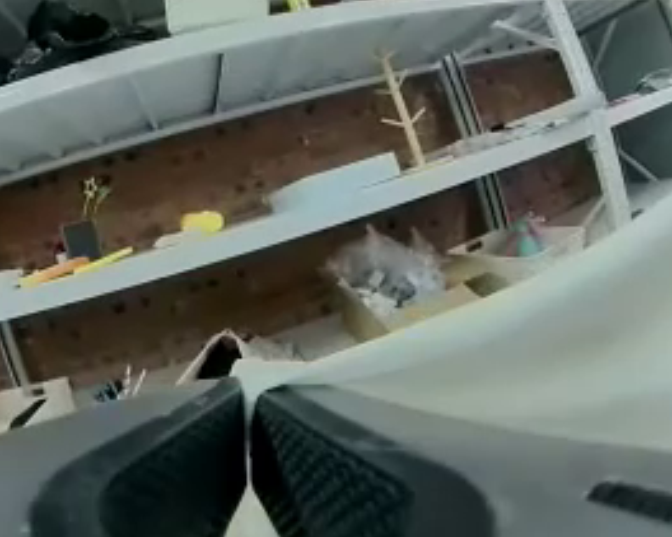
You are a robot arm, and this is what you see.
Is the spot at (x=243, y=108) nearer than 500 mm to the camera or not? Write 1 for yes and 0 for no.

0

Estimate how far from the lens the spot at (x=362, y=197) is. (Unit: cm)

about 78.7 cm

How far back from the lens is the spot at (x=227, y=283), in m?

about 1.351 m

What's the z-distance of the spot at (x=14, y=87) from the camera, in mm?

about 523 mm

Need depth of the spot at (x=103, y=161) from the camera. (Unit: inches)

about 44.7 in

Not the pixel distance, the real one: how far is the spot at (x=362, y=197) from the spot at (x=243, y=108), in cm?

about 71.9 cm

